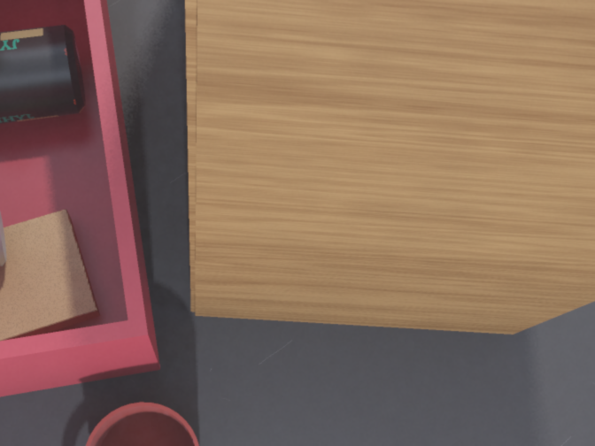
Q: How long would a straight line from the point at x=311, y=407 to the jar located at x=5, y=81 be in mm? Just the number.
A: 396
Q: closer one? the point at x=451, y=118 / the point at x=510, y=440
A: point at x=451, y=118
Q: camera to the jar located at x=5, y=81 distance pls
I need it in mm. Just the number.
A: 753
Q: Need depth of the point at x=390, y=319 from the camera. I need it in mm. Just the number.
A: 776
Q: Say how far the point at x=451, y=118 is from the point at x=195, y=360. I need it in mm. Just the number.
A: 504
Q: Which of the point at x=419, y=224 or the point at x=8, y=86 is the shorter distance from the camera?
A: point at x=419, y=224
Q: Camera-to-point at x=311, y=407 range in mm? Just the number.
A: 786
Q: Find the distance between the point at x=195, y=360 and the camera. I need it in mm. Just the number.
A: 785
